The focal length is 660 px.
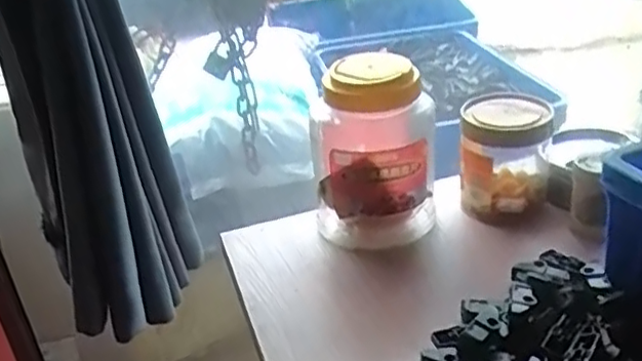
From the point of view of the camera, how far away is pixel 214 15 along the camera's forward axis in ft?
3.218

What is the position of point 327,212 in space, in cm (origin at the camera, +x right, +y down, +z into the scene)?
(0.7, 3.2, 66.5)

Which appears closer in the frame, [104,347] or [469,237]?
[469,237]

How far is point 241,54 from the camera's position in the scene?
1047 millimetres

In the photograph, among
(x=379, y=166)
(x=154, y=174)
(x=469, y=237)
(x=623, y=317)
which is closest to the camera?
(x=623, y=317)

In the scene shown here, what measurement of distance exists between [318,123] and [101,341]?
736mm

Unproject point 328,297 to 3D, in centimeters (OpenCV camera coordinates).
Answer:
(0.7, 10.4, 58.4)

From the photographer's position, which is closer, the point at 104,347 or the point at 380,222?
the point at 380,222

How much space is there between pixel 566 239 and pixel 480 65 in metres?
0.995

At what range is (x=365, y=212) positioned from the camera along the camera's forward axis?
2.031 ft

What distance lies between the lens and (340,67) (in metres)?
0.597

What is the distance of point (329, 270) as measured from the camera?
595 mm

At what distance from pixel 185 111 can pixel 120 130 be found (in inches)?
17.47

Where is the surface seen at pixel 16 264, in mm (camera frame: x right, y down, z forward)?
(-485, 133, 1056)

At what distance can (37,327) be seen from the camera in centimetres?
108.7

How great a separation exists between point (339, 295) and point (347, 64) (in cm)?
20.8

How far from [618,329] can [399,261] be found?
8.78 inches

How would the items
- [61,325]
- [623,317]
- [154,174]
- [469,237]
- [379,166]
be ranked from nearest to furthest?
[623,317], [379,166], [469,237], [154,174], [61,325]

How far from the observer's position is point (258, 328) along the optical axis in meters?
0.558

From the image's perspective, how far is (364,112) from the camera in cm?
55.4

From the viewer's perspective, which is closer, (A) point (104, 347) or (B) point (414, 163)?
(B) point (414, 163)

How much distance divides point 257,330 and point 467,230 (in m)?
0.237

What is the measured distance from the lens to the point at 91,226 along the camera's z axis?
760 mm
